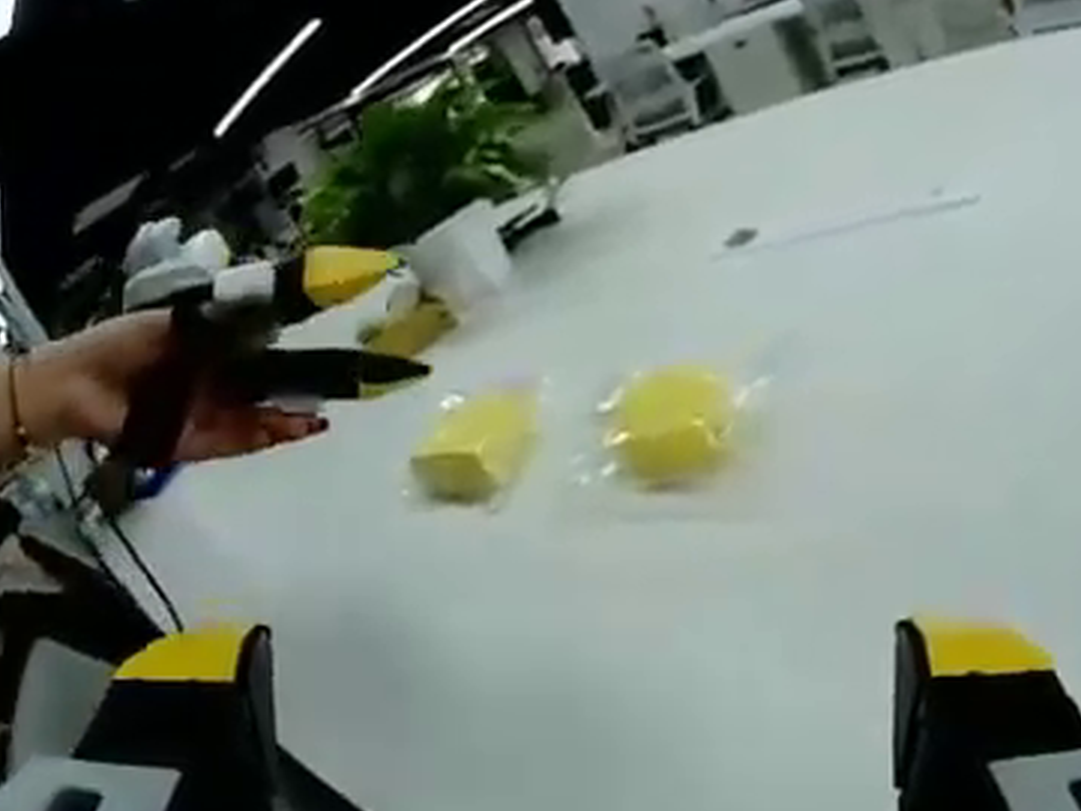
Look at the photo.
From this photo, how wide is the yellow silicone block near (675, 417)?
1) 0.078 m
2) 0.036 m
1) 0.078 m
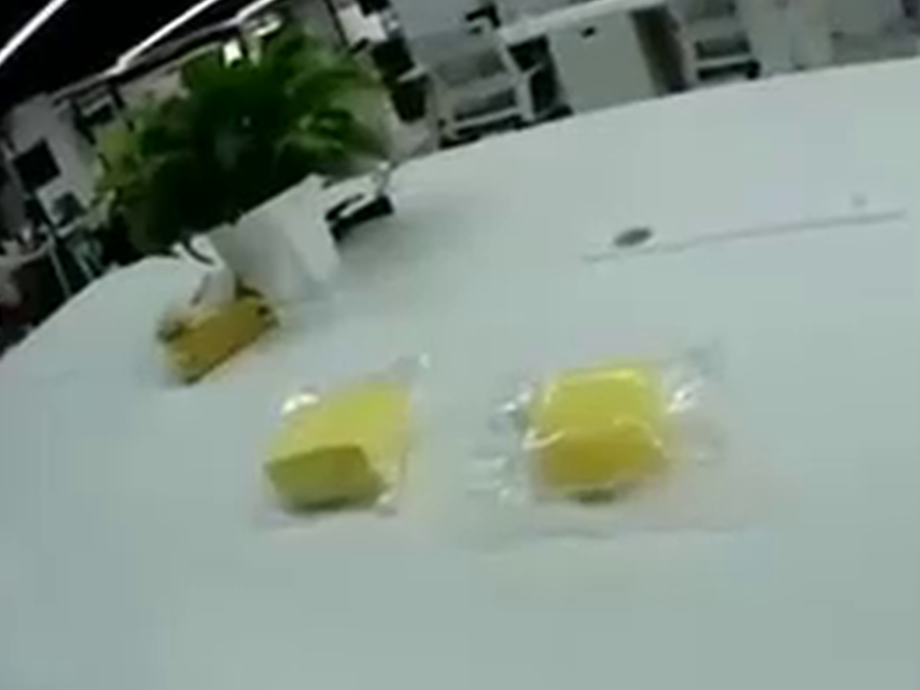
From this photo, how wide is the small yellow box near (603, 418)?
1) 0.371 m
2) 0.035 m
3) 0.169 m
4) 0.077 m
4) 0.077 m
